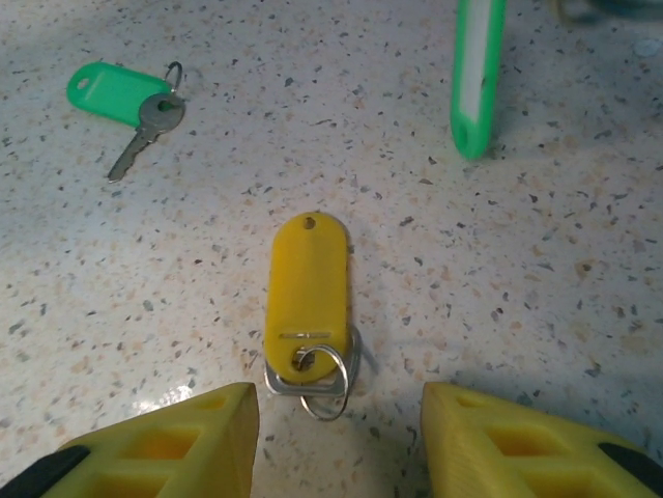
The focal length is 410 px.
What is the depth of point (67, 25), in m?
0.19
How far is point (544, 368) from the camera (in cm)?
9.6
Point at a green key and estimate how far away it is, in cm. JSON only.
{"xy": [123, 95], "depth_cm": 15.7}
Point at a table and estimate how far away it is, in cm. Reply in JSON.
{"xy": [540, 270], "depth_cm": 10.5}
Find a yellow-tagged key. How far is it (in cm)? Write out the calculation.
Pixel: (308, 291)
Opposite edges: (308, 411), (322, 212)
Size in pixels = sqrt((322 - 308)^2 + (411 - 212)^2) = 199 px
True size: about 5.5 cm
Distance from the camera = focal length * true size / size in pixels = 410 * 5.5 / 199 = 11.3 cm
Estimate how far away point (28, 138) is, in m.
0.17
